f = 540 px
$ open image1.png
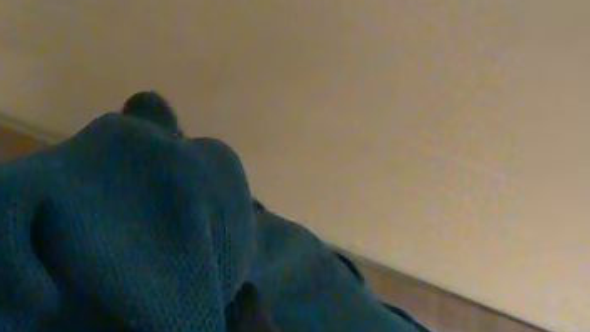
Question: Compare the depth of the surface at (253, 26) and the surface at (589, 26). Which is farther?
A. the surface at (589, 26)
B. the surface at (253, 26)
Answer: B

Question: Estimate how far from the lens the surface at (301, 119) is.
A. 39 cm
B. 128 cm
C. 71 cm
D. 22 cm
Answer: A

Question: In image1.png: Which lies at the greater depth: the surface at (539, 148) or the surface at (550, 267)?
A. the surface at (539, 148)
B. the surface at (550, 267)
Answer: B

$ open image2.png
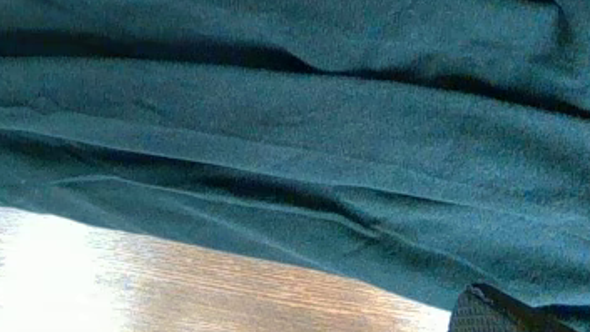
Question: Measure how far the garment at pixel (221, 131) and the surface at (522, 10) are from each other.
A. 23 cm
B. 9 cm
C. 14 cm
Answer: C

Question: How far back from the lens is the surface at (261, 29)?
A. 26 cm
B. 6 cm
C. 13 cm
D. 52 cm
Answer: A

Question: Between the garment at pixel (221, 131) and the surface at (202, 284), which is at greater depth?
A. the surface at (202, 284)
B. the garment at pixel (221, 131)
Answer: A

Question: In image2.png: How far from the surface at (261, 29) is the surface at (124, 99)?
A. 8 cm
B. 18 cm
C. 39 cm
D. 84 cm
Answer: A

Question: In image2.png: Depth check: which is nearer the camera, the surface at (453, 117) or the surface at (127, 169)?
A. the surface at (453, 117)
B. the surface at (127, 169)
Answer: A

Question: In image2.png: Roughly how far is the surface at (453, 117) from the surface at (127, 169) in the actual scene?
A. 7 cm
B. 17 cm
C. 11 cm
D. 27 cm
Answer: B

